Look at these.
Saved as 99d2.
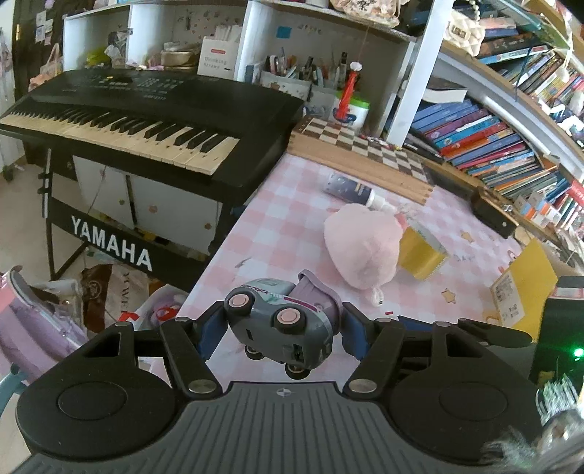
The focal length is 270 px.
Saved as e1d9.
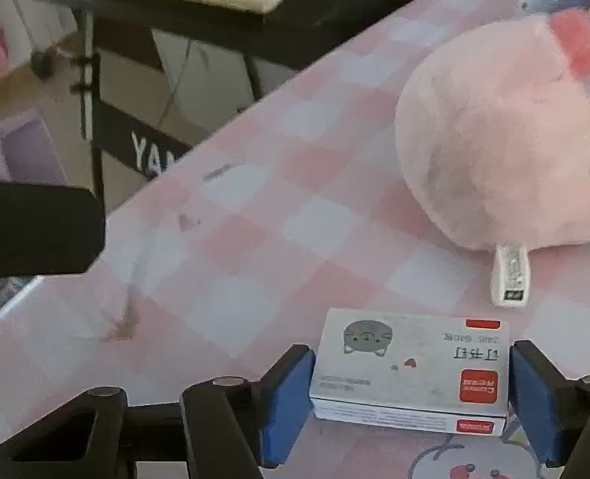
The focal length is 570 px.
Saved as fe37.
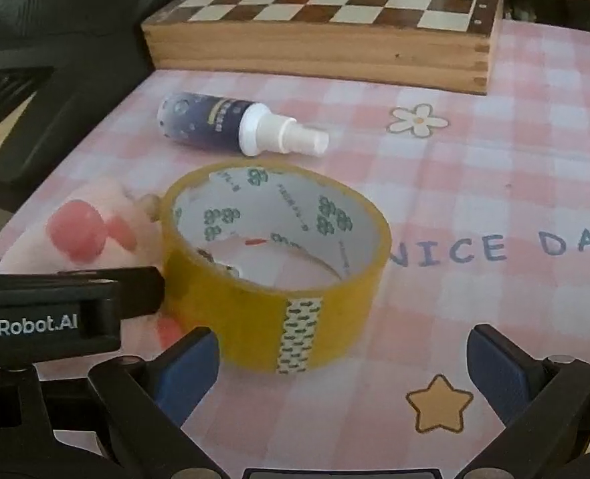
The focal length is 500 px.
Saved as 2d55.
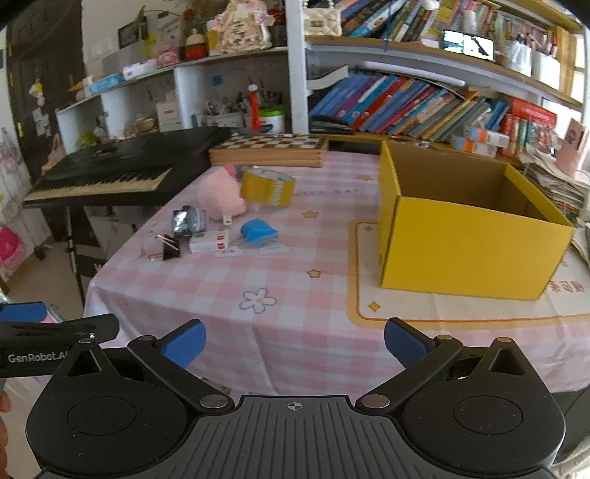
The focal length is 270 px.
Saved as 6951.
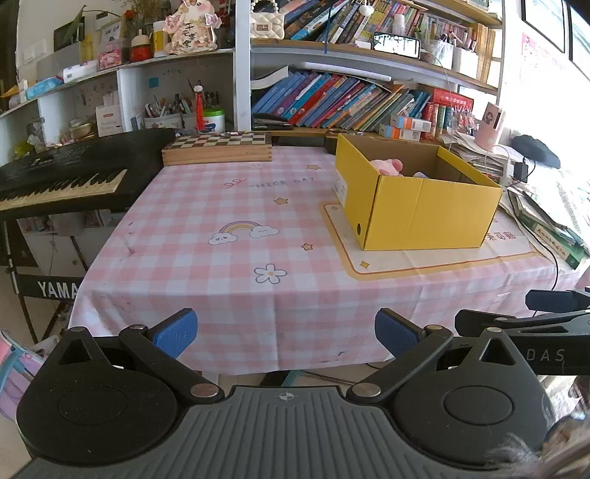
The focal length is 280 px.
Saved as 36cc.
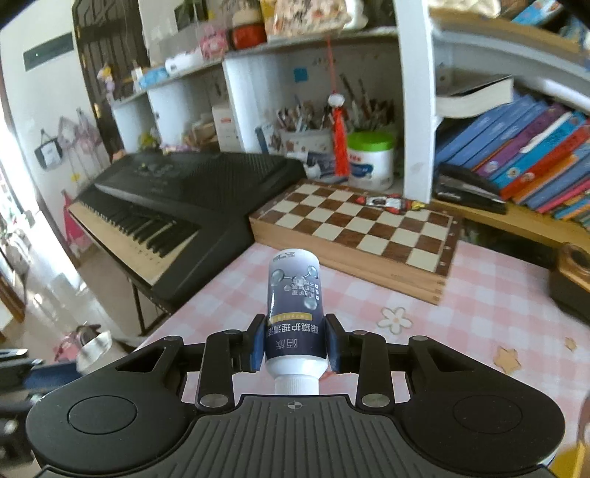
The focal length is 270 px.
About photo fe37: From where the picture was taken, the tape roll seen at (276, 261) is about 24 cm away.
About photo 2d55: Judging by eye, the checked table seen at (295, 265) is 34 cm from the camera.
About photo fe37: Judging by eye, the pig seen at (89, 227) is 16 cm from the camera.
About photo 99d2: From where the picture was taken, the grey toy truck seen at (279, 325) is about 11 cm away.
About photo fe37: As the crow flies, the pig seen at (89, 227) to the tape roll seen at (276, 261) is 10 cm.
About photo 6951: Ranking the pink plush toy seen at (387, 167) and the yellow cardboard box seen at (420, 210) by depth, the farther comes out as the pink plush toy.
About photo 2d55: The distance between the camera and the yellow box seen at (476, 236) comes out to 23 cm.
